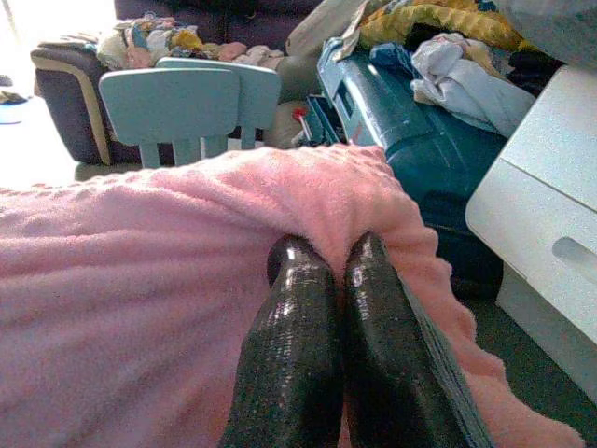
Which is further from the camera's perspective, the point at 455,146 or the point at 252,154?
the point at 455,146

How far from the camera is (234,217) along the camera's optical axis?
10.7 centimetres

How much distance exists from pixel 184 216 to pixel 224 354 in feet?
0.132

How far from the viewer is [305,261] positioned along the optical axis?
0.254 ft

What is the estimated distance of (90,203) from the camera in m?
0.117

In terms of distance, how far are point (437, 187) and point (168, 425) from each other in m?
0.461

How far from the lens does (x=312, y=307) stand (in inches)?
2.60

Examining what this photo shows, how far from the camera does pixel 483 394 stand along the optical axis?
106mm

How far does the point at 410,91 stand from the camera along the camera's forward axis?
655mm

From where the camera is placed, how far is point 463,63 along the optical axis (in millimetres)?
569

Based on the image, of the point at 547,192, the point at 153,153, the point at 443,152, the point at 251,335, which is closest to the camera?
the point at 251,335

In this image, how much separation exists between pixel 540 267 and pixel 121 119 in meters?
1.022

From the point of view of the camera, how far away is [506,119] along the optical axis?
551mm

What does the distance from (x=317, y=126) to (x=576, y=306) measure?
26.35 inches

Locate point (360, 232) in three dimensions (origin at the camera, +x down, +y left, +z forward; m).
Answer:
(0.003, -0.015, 0.092)

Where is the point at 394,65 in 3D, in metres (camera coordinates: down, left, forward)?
(-0.299, -0.183, 0.737)

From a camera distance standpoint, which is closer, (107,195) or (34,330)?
(34,330)

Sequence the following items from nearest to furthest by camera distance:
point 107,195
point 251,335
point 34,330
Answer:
point 251,335 < point 34,330 < point 107,195

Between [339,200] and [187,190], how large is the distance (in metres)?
0.048

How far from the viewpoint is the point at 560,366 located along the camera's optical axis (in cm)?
43.5

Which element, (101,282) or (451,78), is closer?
(101,282)

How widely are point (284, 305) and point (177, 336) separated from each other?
0.144 ft

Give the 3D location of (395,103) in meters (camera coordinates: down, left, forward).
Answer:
(-0.189, -0.154, 0.613)
